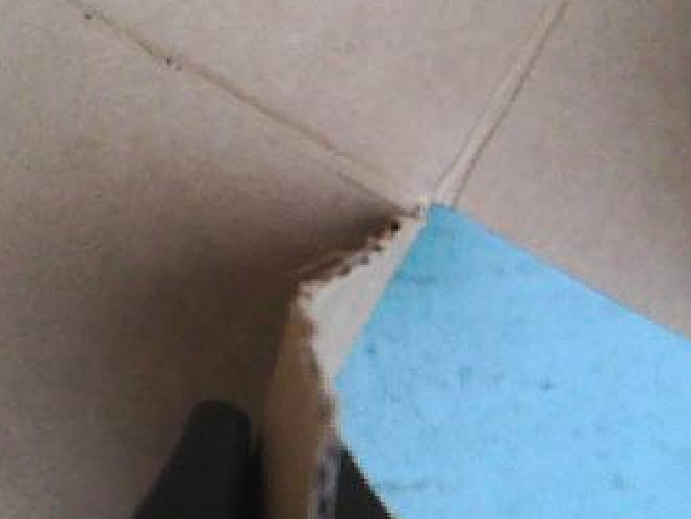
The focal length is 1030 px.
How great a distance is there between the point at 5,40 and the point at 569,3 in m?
0.13

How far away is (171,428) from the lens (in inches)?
8.56

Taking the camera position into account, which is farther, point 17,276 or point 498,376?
point 498,376

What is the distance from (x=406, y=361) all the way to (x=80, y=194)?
0.08 metres

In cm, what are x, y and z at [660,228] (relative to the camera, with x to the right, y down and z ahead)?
(7.7, -0.8, 26.3)

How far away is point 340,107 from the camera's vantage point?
0.741ft

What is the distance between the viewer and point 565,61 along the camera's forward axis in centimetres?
24.8

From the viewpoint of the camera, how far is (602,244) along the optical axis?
25.7 centimetres

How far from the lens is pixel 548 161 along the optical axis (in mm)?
249

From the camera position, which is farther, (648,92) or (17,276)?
(648,92)

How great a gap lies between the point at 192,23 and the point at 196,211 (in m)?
0.04

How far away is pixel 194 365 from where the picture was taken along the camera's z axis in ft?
0.71

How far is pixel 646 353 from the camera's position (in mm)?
267

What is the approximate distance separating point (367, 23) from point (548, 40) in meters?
0.05

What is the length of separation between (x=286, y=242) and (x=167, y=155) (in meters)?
0.03

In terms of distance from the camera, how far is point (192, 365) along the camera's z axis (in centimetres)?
21.8

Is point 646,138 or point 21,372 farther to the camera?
point 646,138

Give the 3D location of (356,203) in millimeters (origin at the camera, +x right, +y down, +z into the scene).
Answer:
(3, -13, 230)

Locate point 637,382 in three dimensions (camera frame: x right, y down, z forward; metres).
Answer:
(0.072, 0.030, 0.267)

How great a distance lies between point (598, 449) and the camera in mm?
264

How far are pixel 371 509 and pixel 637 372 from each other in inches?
7.25
